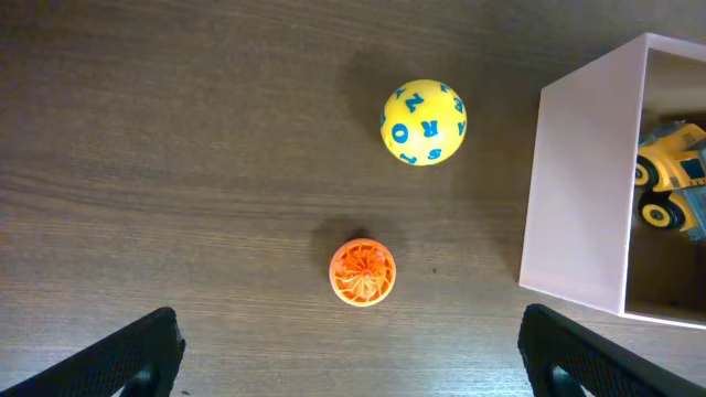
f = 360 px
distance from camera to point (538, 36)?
The depth is 13.4 in.

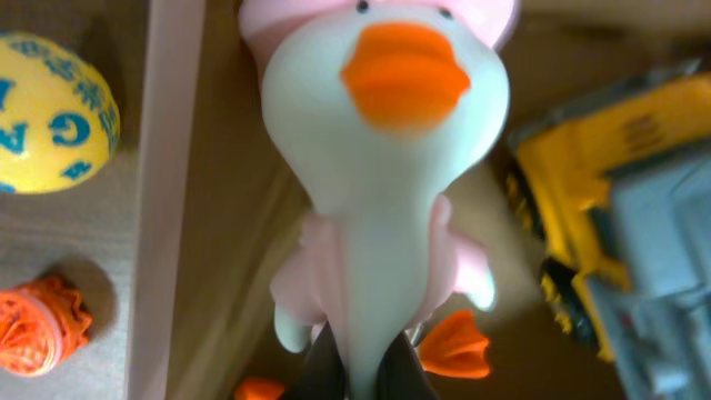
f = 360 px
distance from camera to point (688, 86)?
The depth is 3.9 in.

